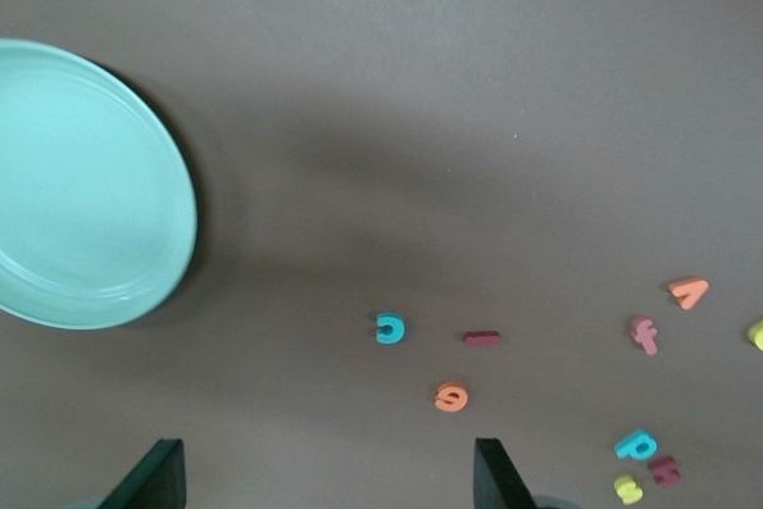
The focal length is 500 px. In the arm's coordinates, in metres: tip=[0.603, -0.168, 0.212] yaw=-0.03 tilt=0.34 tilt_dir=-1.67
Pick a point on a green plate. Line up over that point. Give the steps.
Green plate: at (71, 199)
Going straight down, the gripper lands at: (353, 225)
Offset right in the image ≈ -0.201 m
Offset up in the image ≈ 0.023 m
Image right, in the arm's axes = (cos(yaw), sin(yaw)) = (cos(-0.03), sin(-0.03)) = (1.000, -0.030)
Image up, in the arm's axes = (-sin(yaw), cos(yaw)) = (0.030, 1.000)
Move = offset right * image right + offset up * image up = -0.201 * (1.000, -0.030) + 0.023 * (0.030, 1.000) = (-0.200, 0.029) m
Target = tip + move = (0.603, -0.168) + (-0.200, 0.029) = (0.403, -0.139) m
Length of the move = sqrt((-0.200)^2 + 0.029^2) = 0.202 m
Already lined up (within 0.02 m)? 0.202 >= 0.02, so no
